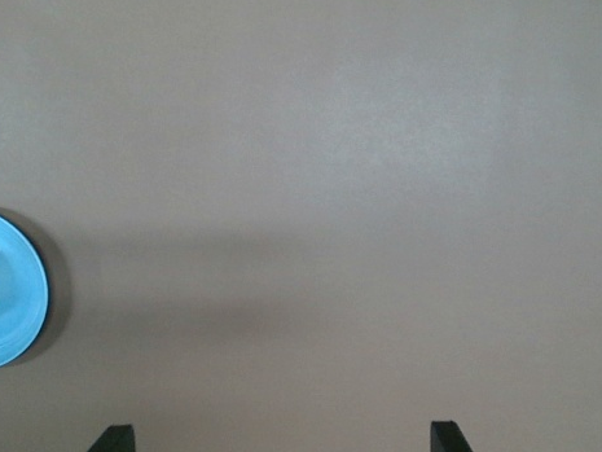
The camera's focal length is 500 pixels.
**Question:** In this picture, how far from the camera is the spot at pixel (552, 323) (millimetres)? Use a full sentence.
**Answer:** From where the picture was taken, the spot at pixel (552, 323) is about 603 mm away.

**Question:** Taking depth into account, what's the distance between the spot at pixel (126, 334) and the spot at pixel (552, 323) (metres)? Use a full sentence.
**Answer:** A string stretched from the spot at pixel (126, 334) to the spot at pixel (552, 323) would measure 0.525 m.

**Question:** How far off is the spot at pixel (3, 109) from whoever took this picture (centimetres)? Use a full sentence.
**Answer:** Relative to the camera, the spot at pixel (3, 109) sits at a depth of 58.9 cm.

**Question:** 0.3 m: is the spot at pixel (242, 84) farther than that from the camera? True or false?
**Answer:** True

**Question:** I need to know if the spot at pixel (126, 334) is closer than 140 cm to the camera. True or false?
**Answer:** True

